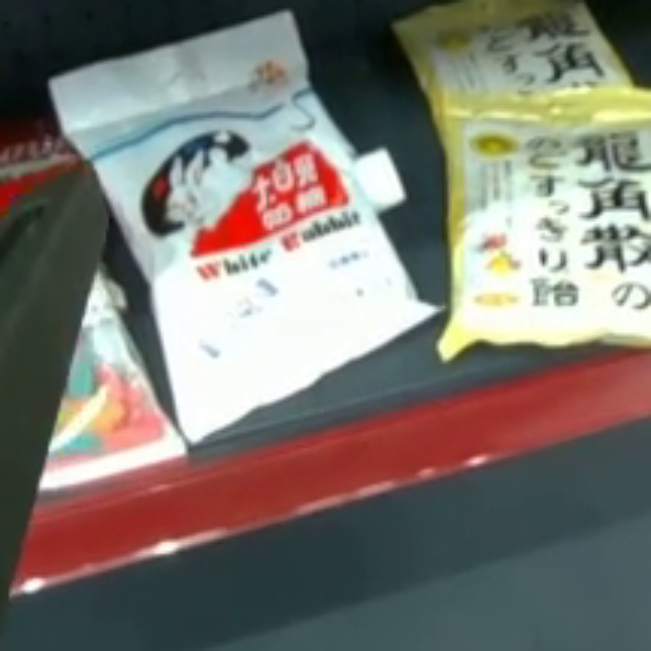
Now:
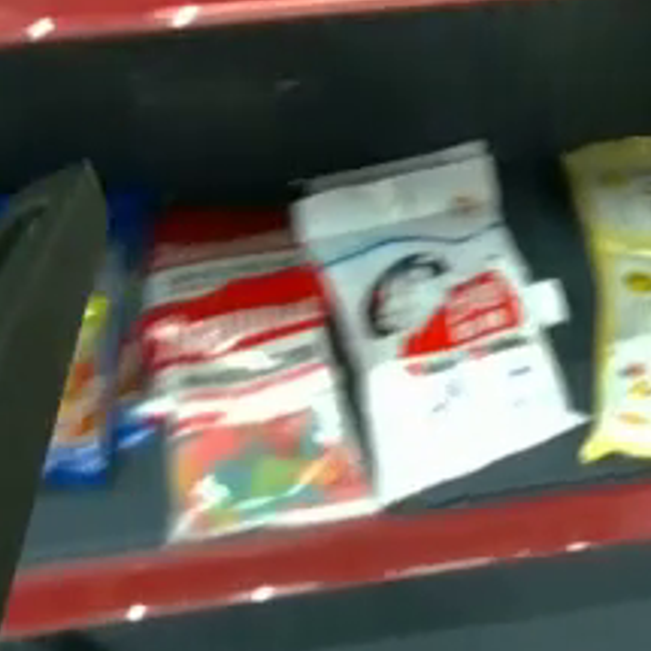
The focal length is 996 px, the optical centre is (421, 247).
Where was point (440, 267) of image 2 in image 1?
[239, 146]
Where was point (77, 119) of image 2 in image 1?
out of view
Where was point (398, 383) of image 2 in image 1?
[190, 288]
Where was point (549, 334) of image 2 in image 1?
[383, 216]
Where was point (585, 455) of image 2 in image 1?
[445, 350]
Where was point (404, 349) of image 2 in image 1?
[196, 247]
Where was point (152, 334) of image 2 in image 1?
out of view
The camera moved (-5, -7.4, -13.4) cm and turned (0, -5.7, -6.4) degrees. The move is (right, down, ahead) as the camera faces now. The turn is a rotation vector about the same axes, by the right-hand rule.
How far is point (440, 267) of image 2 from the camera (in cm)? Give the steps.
In image 1: (239, 146)
Lens distortion: small
Without the rotation = (239, 146) rotated by (0, 5.7, 6.4) degrees = (352, 133)
Disparity in y = 133 - 267 = -134 px
Pixels from centre = 133 - 247 = -114 px
Depth = (focal length * move down - pixels from centre * move ahead) / disparity = (996 * (-7.4) - (-114) * (-13.4)) / (-134) = (-7370.4 - 1527.6) / (-134) = -8898 / (-134) = 66.4 cm
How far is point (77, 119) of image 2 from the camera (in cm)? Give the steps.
In image 1: out of view, so can't triangulate
Depth by eye ~ 70.3 cm
